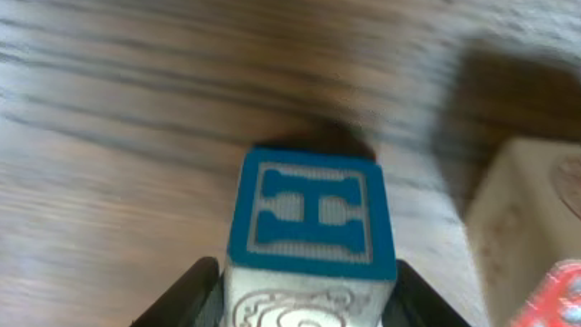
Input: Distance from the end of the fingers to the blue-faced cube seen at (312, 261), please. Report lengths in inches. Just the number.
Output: 0.6
